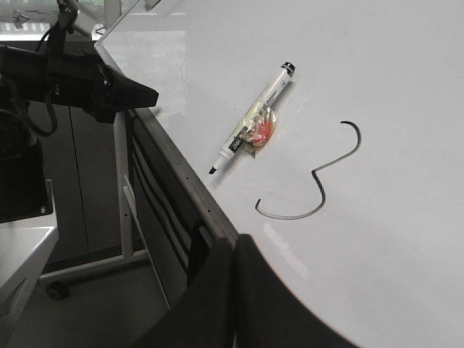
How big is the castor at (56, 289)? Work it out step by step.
Physical size: about 6.2 cm
Endpoints: (54, 283), (60, 300)
Size in pixels = sqrt((60 - 54)^2 + (300 - 283)^2) = 18 px
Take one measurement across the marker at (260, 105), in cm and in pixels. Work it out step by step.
Physical size: about 13.6 cm
Endpoints: (210, 173), (292, 64)
Size in pixels = sqrt((292 - 210)^2 + (173 - 64)^2) = 136 px
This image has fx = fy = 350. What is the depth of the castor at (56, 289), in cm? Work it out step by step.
Depth = focal length * physical size / size in pixels = 350 * 6.2 / 18 = 120.6 cm
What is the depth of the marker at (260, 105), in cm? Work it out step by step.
Depth = focal length * physical size / size in pixels = 350 * 13.6 / 136 = 35.0 cm
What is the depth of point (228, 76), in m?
0.455
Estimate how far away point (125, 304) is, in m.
1.228
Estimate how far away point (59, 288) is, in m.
1.247
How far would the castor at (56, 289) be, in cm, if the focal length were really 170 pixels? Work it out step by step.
Depth = focal length * physical size / size in pixels = 170 * 6.2 / 18 = 58.6 cm
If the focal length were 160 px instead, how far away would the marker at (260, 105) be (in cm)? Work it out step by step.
Depth = focal length * physical size / size in pixels = 160 * 13.6 / 136 = 16.0 cm
